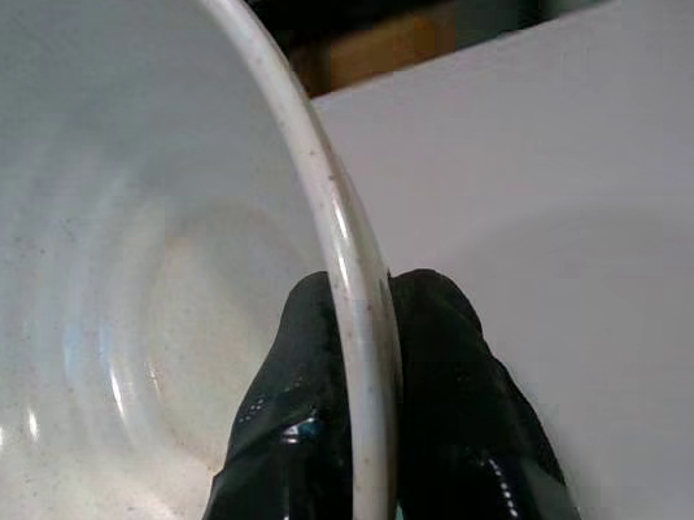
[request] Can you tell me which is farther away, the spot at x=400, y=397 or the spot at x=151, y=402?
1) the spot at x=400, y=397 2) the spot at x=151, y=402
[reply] 2
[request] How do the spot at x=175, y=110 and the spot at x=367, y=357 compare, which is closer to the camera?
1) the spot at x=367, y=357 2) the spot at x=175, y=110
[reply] 1
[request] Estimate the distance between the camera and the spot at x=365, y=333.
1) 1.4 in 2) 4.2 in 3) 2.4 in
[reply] 3
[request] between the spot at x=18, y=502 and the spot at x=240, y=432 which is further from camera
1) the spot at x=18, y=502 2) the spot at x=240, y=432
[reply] 1
